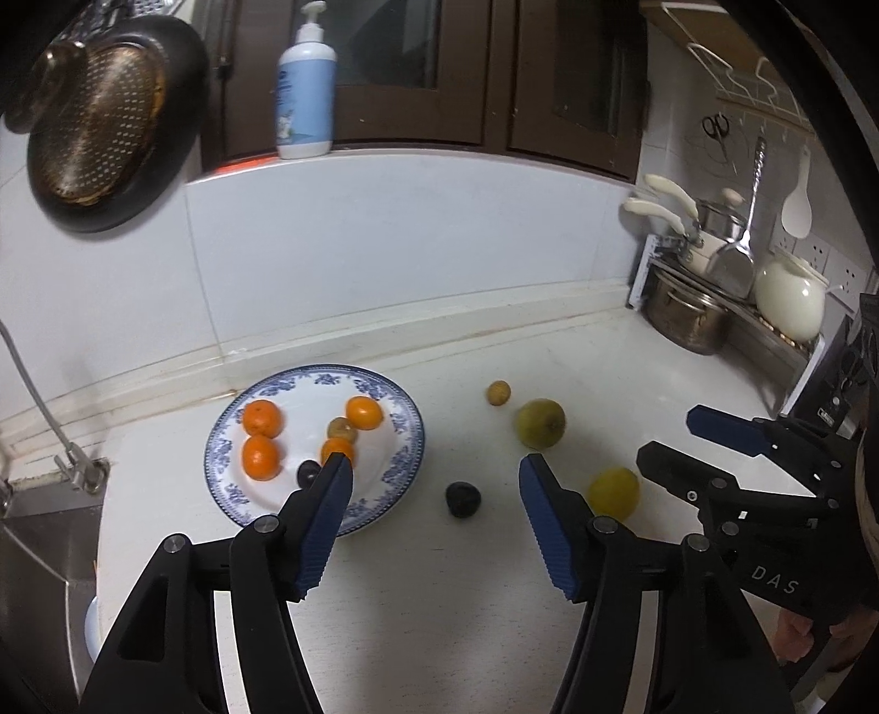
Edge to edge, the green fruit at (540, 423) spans 4.9 centimetres.
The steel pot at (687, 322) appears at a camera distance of 46.9 centimetres.
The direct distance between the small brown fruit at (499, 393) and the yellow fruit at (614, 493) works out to 16.2 centimetres.
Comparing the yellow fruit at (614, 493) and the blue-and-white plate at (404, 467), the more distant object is the blue-and-white plate.
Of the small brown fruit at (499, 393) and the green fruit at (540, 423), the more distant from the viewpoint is the small brown fruit.
